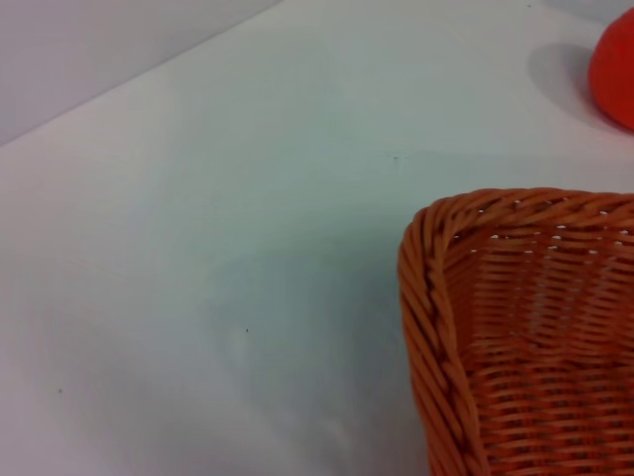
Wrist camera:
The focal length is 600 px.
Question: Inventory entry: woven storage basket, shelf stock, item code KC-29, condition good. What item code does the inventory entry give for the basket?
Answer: KC-29

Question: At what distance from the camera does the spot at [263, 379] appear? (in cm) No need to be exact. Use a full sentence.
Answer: Relative to the camera, the spot at [263, 379] sits at a depth of 26 cm.

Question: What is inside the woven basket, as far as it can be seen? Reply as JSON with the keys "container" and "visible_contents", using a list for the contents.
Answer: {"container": "woven basket", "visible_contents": []}

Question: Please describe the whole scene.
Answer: A reddish-orange woven basket with a braided rim sits at the lower right, partly out of view. A rounded red object is cut off by the edge at the upper right. The rest of the view is mostly a plain, pale surface with soft shadows and a few small dark specks.

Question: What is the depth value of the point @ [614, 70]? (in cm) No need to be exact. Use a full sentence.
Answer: The camera is separated from the point @ [614, 70] by 36 cm.

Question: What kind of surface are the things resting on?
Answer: A plain, whitish surface

